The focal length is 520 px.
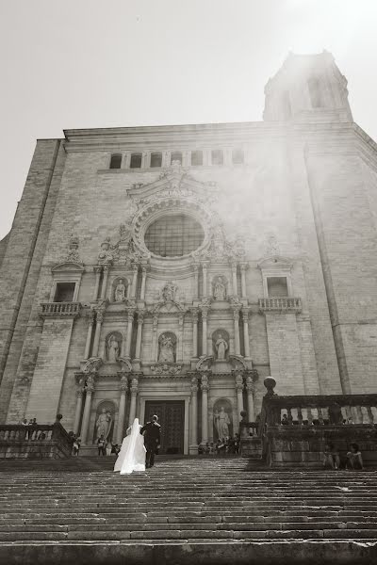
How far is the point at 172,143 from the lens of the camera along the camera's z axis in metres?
27.4

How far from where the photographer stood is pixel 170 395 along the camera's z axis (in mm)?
19297

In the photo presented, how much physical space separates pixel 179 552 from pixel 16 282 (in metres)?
18.6

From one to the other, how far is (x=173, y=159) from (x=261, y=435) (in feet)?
54.7

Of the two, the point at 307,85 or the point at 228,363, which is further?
the point at 307,85

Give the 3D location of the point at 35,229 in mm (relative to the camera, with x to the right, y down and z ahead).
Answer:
(-7123, -2477, 24297)

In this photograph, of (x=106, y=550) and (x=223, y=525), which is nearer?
(x=106, y=550)

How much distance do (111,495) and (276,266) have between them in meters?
14.8

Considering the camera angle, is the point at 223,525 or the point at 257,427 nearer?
the point at 223,525

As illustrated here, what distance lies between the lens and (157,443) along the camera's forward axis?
12094mm

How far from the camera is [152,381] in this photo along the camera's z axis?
1956cm

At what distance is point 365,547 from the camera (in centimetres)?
551

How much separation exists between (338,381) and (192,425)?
5666 mm

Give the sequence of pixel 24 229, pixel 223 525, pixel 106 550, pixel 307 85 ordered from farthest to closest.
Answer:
1. pixel 307 85
2. pixel 24 229
3. pixel 223 525
4. pixel 106 550

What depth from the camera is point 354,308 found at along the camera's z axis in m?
20.6

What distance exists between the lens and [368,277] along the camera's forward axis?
21500mm

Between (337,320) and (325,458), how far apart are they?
10.0m

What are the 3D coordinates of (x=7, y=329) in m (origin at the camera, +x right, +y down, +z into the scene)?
(-7.37, 1.90, 21.23)

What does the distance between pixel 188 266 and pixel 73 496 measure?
14401 millimetres

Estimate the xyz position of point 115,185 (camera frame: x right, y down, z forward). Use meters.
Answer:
(-3.58, -4.74, 25.62)

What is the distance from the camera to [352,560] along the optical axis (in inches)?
215

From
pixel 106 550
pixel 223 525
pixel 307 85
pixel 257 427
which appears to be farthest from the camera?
pixel 307 85

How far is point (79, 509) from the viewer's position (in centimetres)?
774
